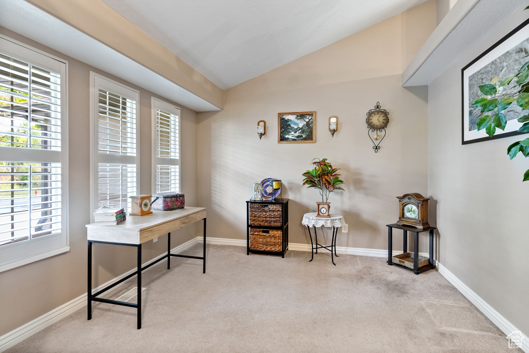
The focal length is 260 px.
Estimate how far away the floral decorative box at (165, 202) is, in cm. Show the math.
Edges: (151, 201), (184, 201)
Actual size ≈ 38.7 cm
Size in pixels = 184 − 151 = 33 px
Distance = focal length × actual size ÷ size in pixels = 260 × 38.7 ÷ 33 = 304.9 cm
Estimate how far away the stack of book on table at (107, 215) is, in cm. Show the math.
Edges: (93, 213), (126, 217)
Actual size ≈ 28.7 cm
Size in pixels = √((126 − 93)² + (217 − 213)²) = 33 px
Distance = focal length × actual size ÷ size in pixels = 260 × 28.7 ÷ 33 = 226.1 cm
